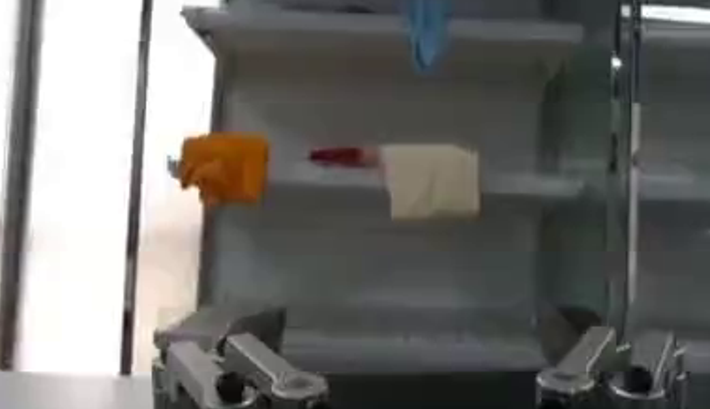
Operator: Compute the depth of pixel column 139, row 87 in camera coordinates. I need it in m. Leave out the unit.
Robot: 1.24
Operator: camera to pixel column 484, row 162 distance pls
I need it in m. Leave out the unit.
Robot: 1.68
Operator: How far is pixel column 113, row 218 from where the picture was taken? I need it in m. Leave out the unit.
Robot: 1.97
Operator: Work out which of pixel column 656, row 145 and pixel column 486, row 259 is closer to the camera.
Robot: pixel column 656, row 145
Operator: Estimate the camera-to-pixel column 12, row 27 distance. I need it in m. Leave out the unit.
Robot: 2.02
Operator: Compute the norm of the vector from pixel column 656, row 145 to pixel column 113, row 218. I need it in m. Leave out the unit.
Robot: 1.56
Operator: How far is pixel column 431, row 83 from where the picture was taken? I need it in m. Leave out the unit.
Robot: 1.69
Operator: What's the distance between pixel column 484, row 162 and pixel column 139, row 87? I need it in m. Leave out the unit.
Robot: 0.90
